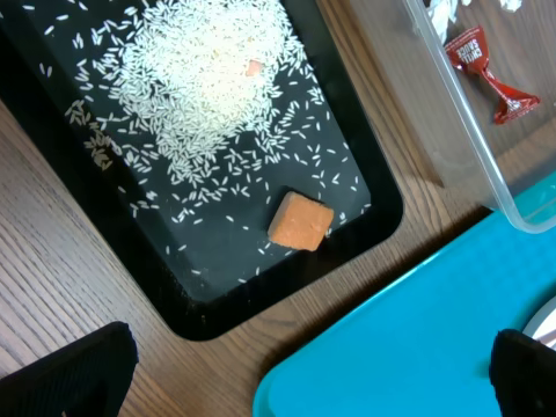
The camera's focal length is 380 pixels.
The orange cube near column 304, row 218 has a width of 3.9 cm.
The z-distance from the camera to the black tray is 29.4 cm.
Going straight from the orange cube near column 304, row 218 to the black tray near column 213, row 283 covers 9.0 cm.
